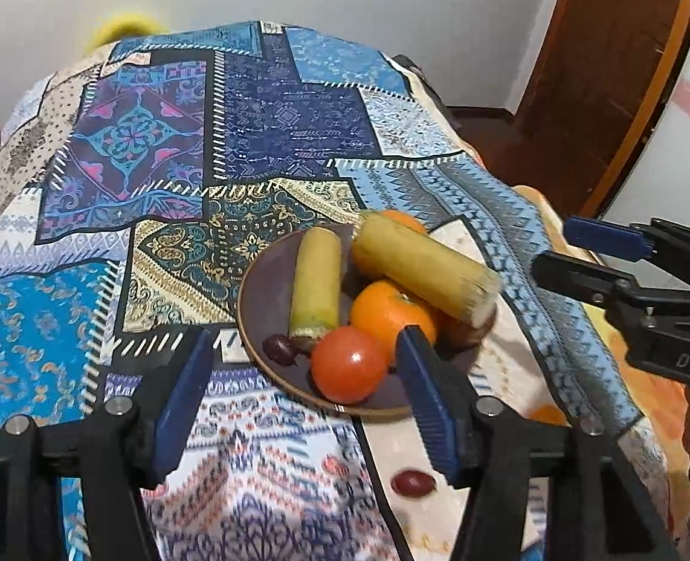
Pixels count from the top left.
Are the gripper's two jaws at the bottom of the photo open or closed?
The gripper's jaws are open, with a wide gap between them.

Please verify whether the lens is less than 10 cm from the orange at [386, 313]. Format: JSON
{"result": false}

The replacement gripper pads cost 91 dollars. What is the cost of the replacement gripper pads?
The replacement gripper pads cost 91 dollars.

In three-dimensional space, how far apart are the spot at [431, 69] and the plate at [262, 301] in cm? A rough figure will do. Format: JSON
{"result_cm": 177}

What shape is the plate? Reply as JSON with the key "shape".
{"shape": "round"}

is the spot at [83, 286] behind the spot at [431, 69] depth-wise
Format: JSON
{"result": false}

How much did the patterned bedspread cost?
Can't tell from the photo.

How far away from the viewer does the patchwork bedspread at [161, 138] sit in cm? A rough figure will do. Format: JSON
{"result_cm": 37}

